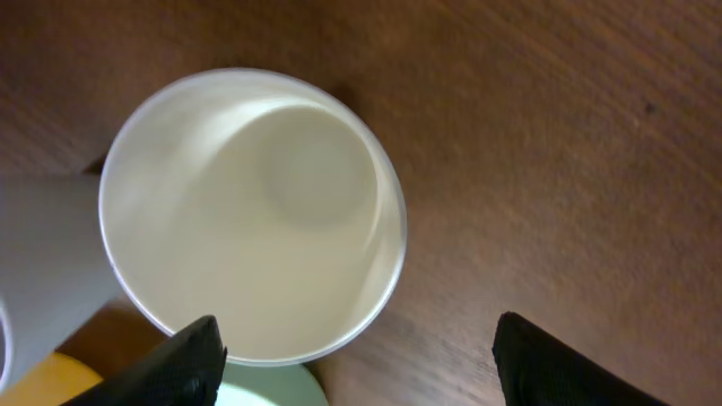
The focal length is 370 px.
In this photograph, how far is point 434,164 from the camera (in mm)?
167

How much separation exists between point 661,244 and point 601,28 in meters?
0.100

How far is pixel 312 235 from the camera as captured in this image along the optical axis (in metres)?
0.177

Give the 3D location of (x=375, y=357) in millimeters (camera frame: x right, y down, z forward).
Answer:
(8, 82, 192)

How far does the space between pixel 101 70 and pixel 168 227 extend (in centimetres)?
10.9

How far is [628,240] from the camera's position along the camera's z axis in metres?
0.166

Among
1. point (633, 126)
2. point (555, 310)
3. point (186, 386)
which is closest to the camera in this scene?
point (186, 386)

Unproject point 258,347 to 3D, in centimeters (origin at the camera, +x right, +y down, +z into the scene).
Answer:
(-2.8, 4.0, 10.0)

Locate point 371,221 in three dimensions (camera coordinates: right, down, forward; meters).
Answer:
(0.005, 0.009, 0.173)

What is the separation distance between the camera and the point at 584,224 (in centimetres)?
16.6

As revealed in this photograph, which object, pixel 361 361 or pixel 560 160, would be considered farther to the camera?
pixel 361 361

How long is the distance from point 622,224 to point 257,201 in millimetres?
166

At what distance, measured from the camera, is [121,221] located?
10.0cm

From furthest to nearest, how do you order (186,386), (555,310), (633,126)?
(555,310), (633,126), (186,386)

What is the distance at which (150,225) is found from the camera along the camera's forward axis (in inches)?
4.28

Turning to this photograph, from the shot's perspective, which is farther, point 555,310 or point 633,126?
point 555,310

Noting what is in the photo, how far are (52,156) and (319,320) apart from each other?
0.173m

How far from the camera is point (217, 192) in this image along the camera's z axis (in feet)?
0.469

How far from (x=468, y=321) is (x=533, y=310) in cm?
3.2

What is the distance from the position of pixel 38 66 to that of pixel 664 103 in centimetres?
28.2

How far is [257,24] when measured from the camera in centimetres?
16.0

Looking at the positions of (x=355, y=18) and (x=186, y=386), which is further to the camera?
(x=355, y=18)

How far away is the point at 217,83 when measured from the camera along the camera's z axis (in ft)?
0.283
